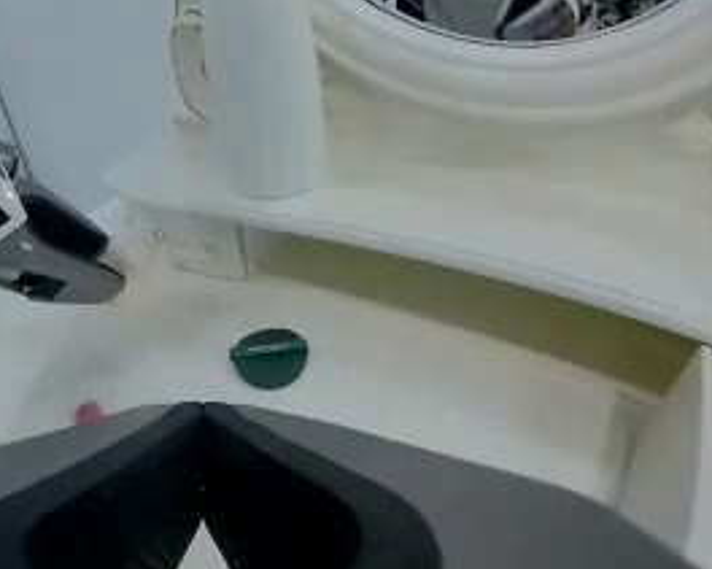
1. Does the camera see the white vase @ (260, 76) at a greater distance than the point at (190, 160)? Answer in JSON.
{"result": false}
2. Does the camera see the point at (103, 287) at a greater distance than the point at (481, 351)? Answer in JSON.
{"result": false}
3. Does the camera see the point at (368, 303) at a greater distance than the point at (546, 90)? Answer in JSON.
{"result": true}
